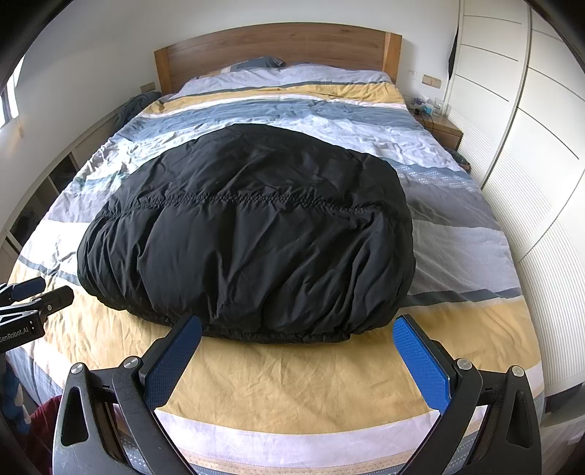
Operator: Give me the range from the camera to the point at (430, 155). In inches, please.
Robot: 24.6 inches
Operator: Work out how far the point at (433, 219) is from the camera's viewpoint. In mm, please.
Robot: 441 millimetres
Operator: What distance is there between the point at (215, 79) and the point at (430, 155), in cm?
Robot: 134.9 centimetres
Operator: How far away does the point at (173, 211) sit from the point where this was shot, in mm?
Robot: 255 millimetres
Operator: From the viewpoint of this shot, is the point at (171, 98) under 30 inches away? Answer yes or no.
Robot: No
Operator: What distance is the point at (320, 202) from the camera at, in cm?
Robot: 26.9 centimetres
